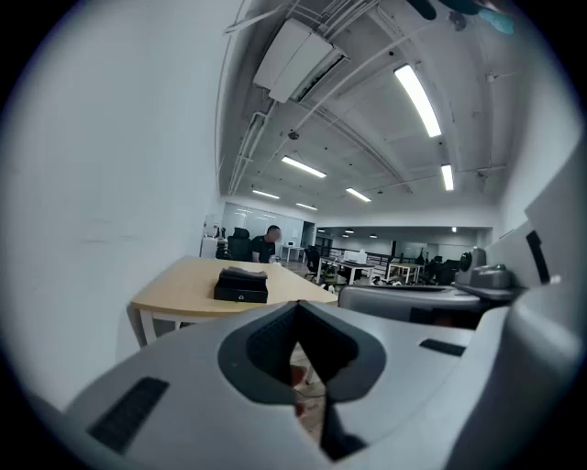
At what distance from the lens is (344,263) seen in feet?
9.351

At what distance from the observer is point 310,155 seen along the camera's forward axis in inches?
142.92

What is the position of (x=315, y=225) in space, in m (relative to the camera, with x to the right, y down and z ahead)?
(0.885, -0.407, 5.689)

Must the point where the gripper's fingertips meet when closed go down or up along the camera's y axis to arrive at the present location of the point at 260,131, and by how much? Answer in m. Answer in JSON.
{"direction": "up", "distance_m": 1.742}

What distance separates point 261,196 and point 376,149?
431.5cm

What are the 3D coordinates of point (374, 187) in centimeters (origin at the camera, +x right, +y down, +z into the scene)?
(302.0, -179.5, 465.3)

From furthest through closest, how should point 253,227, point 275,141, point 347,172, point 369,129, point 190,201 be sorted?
point 253,227, point 347,172, point 275,141, point 369,129, point 190,201

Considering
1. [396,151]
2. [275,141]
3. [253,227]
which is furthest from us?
[253,227]

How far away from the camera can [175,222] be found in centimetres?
86.8

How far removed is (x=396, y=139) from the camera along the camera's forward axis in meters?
2.130

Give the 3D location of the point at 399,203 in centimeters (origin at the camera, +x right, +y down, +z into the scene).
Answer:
(400.8, -122.0, 449.0)

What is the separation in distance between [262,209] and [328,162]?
9.949ft

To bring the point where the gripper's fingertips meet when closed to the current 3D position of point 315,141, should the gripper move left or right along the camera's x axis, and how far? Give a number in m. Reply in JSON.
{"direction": "right", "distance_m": 0.516}

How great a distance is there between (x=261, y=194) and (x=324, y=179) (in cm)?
252.9

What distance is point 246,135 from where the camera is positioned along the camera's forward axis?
1.991 metres

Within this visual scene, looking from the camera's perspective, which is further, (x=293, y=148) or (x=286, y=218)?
(x=286, y=218)

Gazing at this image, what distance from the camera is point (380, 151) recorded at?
8.677 feet

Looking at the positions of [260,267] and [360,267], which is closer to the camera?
[260,267]

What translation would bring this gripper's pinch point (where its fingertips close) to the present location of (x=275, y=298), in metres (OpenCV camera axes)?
(-0.107, 0.276, 0.564)

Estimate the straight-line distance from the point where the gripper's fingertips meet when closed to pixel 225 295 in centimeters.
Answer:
57.5

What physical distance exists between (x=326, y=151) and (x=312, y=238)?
3253 mm

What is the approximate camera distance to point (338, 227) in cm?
554.3

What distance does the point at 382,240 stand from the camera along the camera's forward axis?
5.403 meters

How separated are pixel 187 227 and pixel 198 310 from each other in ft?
3.886

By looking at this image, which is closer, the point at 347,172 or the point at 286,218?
the point at 347,172

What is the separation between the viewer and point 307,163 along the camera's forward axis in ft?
13.345

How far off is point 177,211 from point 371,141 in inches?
137.56
